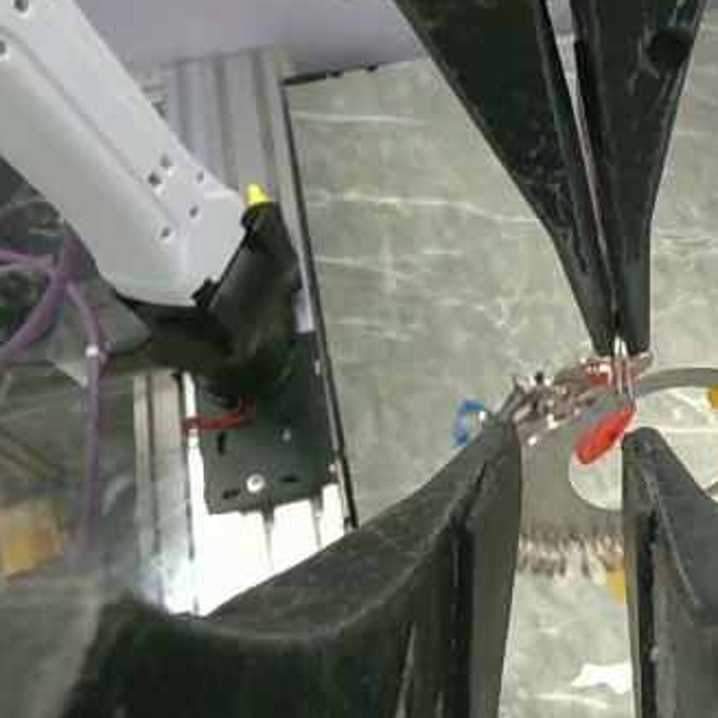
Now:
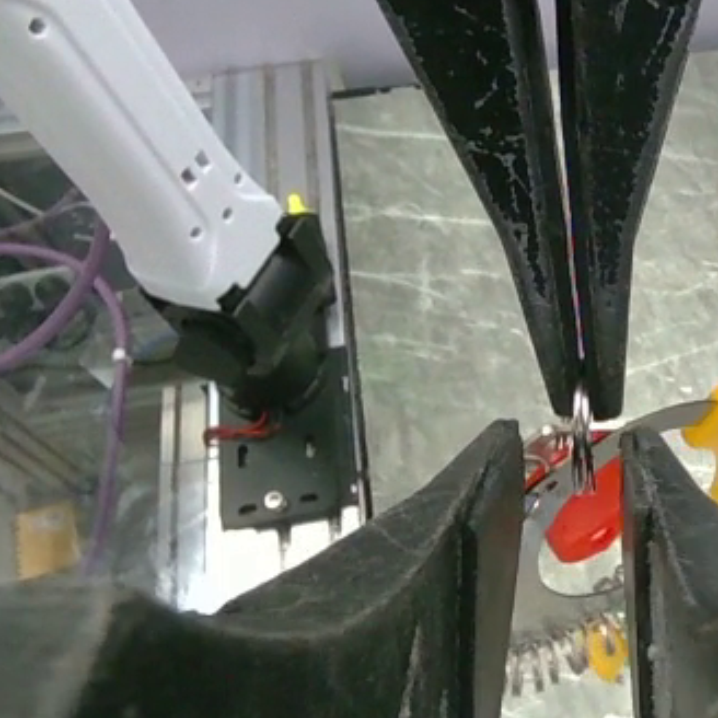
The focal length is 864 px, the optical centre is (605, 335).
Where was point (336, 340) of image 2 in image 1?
[304, 325]
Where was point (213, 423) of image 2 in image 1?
[190, 413]
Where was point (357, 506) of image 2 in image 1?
[337, 485]
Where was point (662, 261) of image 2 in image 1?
hidden
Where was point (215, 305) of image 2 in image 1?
[190, 301]
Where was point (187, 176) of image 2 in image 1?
[153, 179]
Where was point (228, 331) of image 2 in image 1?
[204, 325]
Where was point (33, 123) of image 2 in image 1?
out of view
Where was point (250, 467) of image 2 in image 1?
[230, 453]
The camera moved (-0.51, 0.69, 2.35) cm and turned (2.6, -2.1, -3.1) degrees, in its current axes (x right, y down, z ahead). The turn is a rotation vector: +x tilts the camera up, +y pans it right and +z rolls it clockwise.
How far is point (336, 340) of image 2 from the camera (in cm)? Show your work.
In image 1: (304, 325)
Lens distortion: small
Corrected for the turn = (304, 325) rotated by (-2.6, 2.1, 3.1) degrees = (339, 349)
Disparity in y = 349 - 340 = 9 px, too small to triangulate
Depth by eye ~ 57.7 cm
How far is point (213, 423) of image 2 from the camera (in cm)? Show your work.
In image 1: (190, 413)
Lens distortion: small
Corrected for the turn = (190, 413) rotated by (-2.6, 2.1, 3.1) degrees = (222, 430)
Disparity in x = 222 - 213 = 9 px, too small to triangulate
Depth by eye ~ 54.3 cm
